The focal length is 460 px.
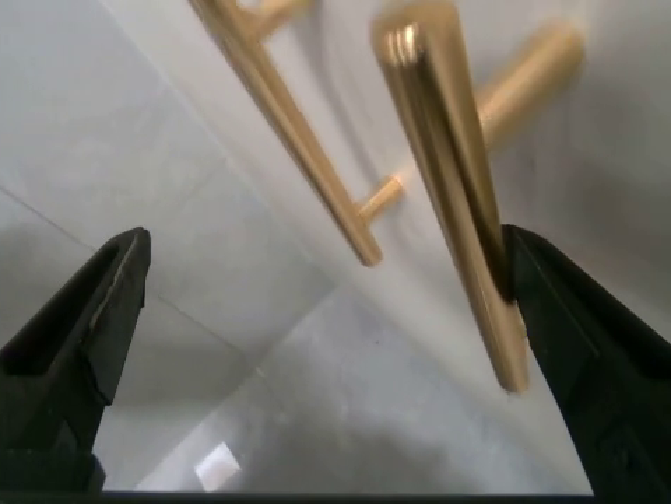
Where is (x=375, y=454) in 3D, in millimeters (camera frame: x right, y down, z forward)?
(60, 312, 714)

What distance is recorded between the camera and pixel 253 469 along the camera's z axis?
779mm

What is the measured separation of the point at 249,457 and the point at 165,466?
189 mm

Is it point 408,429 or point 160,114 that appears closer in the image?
point 160,114

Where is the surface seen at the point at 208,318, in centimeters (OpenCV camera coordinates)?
(-20.3, 10.6, 71.7)

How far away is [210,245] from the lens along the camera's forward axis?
640mm

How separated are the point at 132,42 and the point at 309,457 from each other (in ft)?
2.14

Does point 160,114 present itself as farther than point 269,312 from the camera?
No

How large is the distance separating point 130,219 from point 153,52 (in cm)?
20.3

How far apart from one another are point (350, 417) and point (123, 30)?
24.95 inches

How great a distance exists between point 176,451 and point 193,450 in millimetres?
40

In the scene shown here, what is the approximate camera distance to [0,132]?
417 mm

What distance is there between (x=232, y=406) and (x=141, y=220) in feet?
1.46

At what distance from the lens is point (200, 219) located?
60.5 cm

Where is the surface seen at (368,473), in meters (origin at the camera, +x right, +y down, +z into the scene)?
(0.049, 0.339, 0.704)

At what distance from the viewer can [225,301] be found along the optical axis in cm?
71.8

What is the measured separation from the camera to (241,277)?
70.9cm

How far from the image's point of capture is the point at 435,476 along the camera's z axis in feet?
2.19

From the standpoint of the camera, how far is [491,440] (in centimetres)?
66.4

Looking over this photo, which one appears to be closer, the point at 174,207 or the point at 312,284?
the point at 174,207

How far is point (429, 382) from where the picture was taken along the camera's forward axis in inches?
29.02
